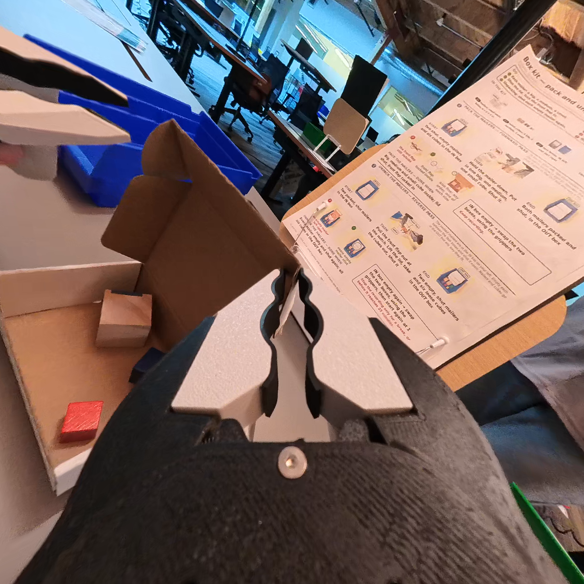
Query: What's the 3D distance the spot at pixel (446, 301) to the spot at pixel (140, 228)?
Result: 34.9 centimetres
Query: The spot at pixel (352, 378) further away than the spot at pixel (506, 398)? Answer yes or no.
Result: no
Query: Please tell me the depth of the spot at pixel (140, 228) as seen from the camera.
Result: 21.7 centimetres
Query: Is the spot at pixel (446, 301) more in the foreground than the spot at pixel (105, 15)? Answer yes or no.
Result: yes
